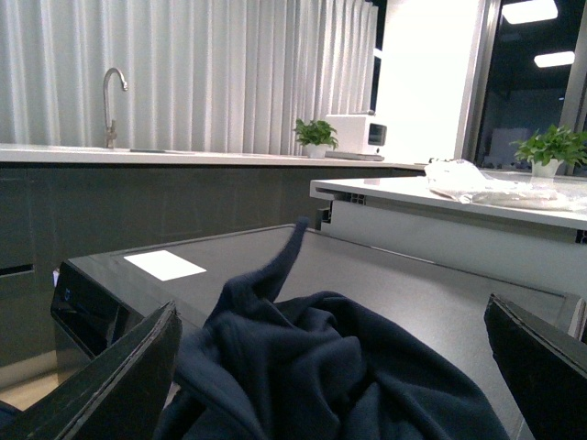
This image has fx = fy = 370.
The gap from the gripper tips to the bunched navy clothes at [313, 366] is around 0.125 m.
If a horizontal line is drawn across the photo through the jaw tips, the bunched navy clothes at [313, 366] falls below it.
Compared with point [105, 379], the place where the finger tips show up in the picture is higher.
